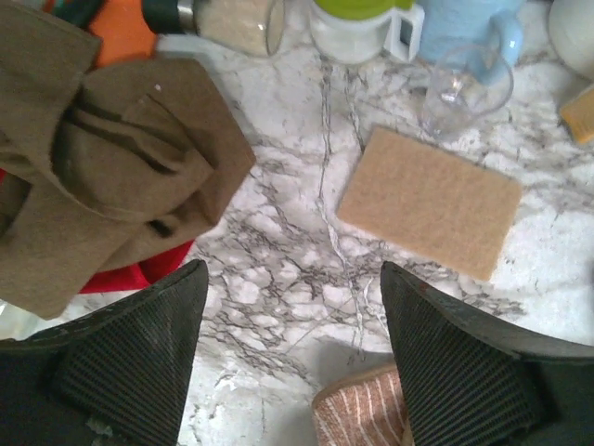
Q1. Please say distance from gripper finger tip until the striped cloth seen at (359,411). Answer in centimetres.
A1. 19.6 cm

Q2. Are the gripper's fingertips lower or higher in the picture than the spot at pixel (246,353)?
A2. higher

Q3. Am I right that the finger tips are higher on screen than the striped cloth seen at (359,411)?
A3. yes

